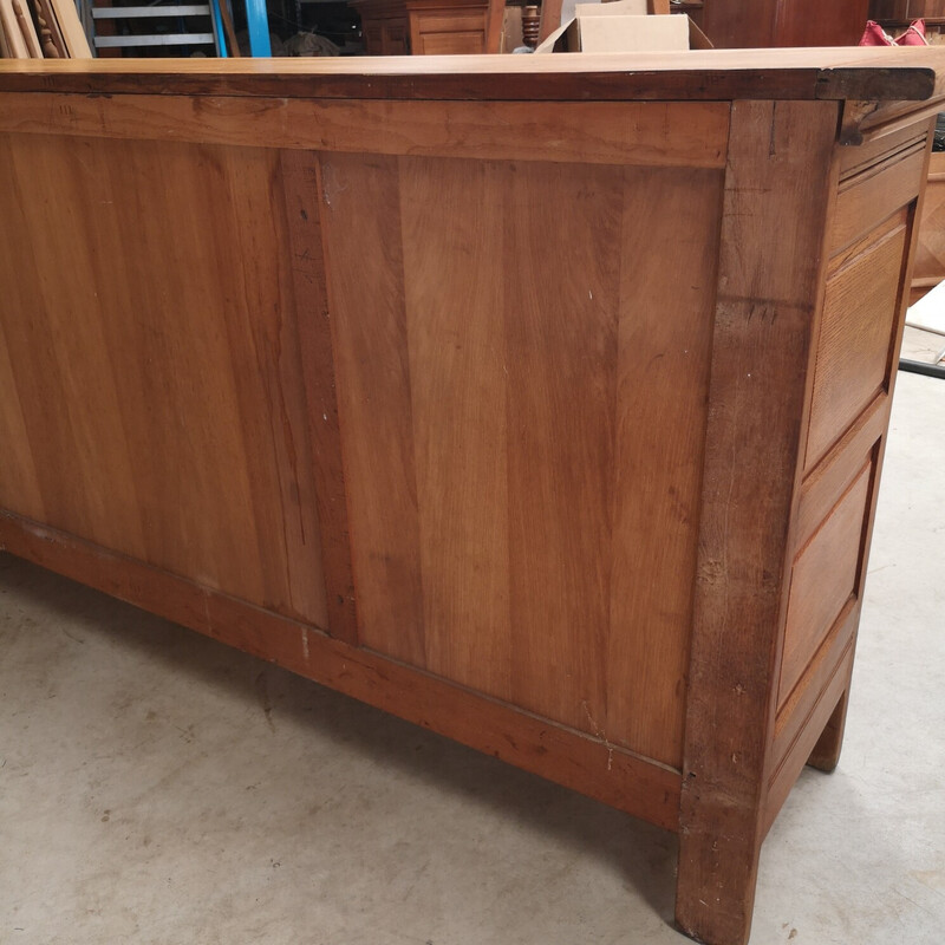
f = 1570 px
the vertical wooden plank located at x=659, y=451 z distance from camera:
1.81m
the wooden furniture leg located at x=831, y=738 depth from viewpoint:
2.31m
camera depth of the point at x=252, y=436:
2.20m
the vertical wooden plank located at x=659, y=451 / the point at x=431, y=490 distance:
0.35m
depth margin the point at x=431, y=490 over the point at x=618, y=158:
0.34m
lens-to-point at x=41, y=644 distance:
2.70m
